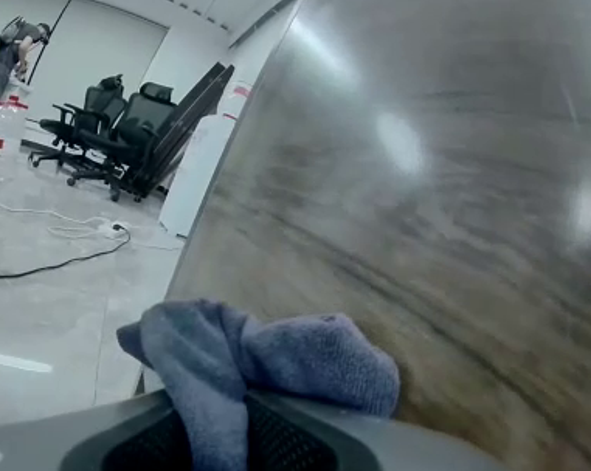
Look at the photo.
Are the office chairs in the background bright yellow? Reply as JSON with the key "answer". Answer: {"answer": "no"}
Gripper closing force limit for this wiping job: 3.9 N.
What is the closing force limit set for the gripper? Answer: 3.9 N
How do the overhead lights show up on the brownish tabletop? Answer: As bright, glossy reflections
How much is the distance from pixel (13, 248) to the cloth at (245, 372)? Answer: 0.850m
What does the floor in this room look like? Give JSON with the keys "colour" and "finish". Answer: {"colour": "white or light grey", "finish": "shiny"}
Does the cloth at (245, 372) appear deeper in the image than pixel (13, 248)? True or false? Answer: False
